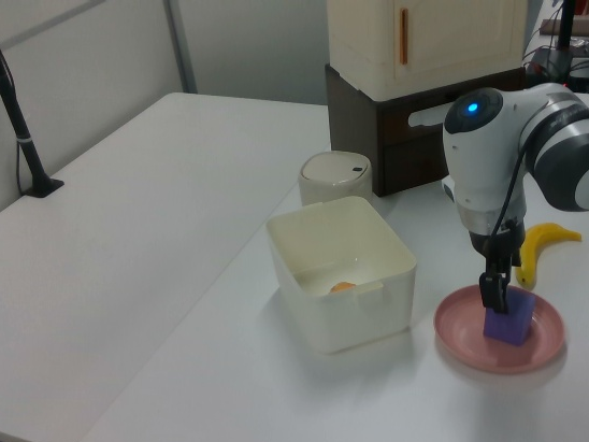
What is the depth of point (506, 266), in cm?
92.2
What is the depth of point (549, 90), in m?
0.776
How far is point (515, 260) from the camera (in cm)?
101.4
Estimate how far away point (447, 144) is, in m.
0.772
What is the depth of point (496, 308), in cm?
92.4
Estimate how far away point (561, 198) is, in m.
0.728
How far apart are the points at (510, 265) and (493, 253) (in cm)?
4.6
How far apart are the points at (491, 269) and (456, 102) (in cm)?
25.2
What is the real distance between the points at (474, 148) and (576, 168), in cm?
11.4
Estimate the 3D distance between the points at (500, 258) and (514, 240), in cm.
3.4
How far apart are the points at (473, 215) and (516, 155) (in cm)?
9.5
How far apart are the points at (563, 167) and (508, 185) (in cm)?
10.1
